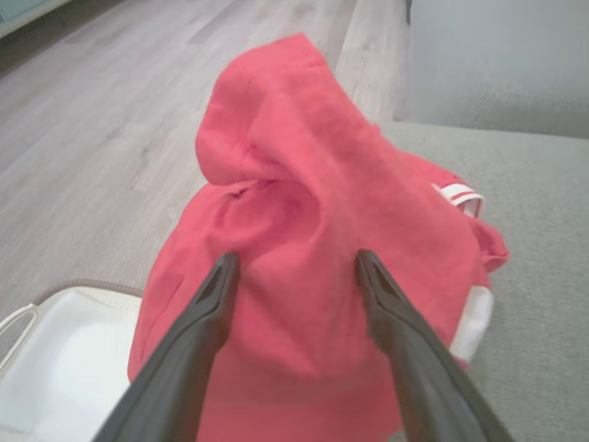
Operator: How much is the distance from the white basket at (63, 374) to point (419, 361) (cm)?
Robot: 57.7 cm
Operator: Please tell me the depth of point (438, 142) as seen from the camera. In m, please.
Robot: 0.292 m
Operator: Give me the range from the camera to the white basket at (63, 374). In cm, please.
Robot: 44.1 cm
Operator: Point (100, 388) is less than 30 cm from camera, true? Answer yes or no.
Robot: no
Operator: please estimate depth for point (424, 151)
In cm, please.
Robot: 28.3 cm
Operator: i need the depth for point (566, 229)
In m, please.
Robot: 0.210 m
